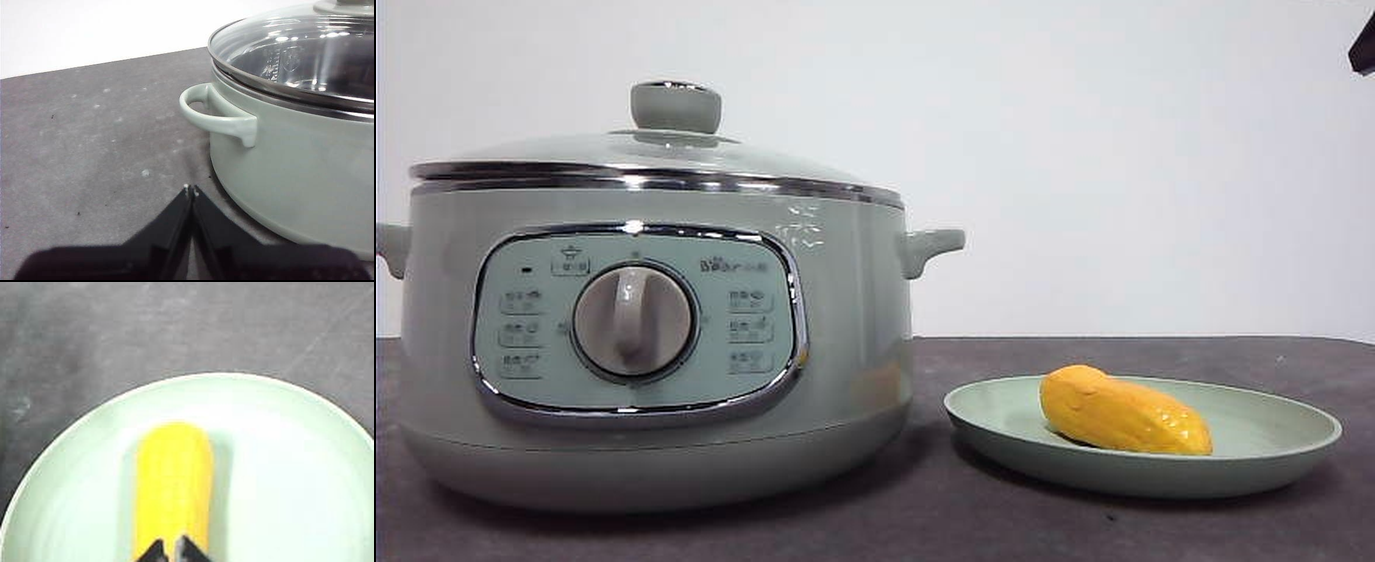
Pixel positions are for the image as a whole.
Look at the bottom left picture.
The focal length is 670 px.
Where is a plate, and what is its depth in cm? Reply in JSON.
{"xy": [310, 503], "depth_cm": 34.8}
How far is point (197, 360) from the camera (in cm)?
44.1
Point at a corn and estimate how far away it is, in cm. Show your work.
Position in the image: (175, 474)
Edges: (134, 489), (211, 492)
Span in the image = √((211 - 134)² + (492 - 489)²) = 77 px
Physical span ≈ 4.0 cm
Distance = focal length · physical span / span in the image = 670 · 4.0 / 77 = 34.8 cm
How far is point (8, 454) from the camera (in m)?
0.420
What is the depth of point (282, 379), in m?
0.415
